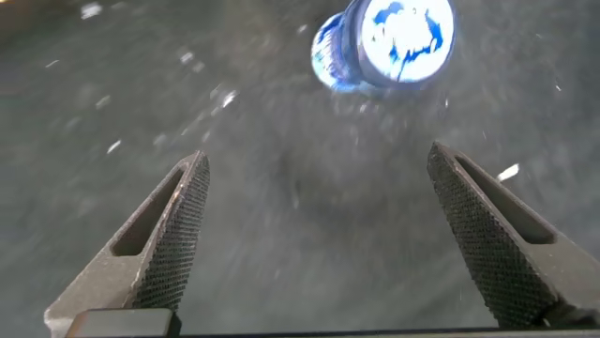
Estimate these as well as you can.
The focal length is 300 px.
Input: Does pixel 217,118 lie farther from the camera than pixel 522,117? Write 1 for yes and 0 for no.
Output: 0
Input: Tell me the distance between the camera and pixel 390,223. Use cm. Number only.
Output: 24.4
Input: I need the actual distance from pixel 522,310 to pixel 217,118, not the on-screen one. Use cm. Number only.
Output: 18.0
Input: Work out whether pixel 23,290 or pixel 453,185 is the more distant one.
Output: pixel 23,290
Input: Which has the larger distance to the camera, pixel 487,147 or pixel 522,310?
Output: pixel 487,147
Input: How far would I have to move to get from pixel 23,290 to pixel 453,185 in a straight line in cm? Number only.
Output: 27.4
